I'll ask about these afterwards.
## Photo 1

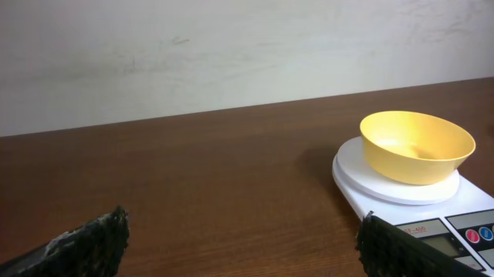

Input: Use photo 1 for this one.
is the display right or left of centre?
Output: right
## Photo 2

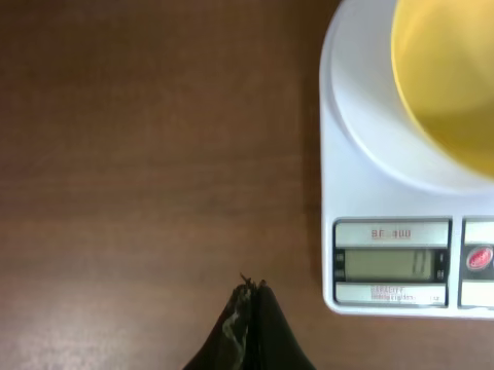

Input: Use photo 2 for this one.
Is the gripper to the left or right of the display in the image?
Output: left
